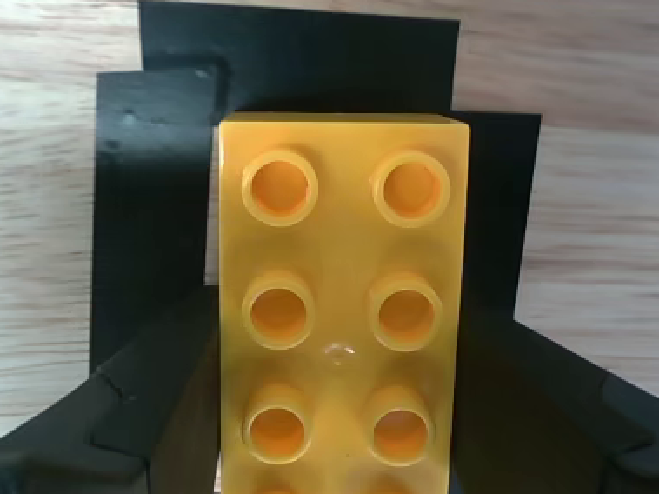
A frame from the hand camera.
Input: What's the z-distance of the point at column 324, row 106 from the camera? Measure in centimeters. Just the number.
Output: 10.8
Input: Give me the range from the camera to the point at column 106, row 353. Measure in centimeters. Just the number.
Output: 11.6
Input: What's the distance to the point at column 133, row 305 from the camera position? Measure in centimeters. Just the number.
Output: 11.5
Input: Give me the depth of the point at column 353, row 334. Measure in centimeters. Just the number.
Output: 9.3
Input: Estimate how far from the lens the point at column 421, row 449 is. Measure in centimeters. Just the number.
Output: 9.3
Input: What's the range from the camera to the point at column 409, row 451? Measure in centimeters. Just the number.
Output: 9.4
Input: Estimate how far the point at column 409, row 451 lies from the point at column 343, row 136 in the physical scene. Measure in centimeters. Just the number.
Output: 4.3
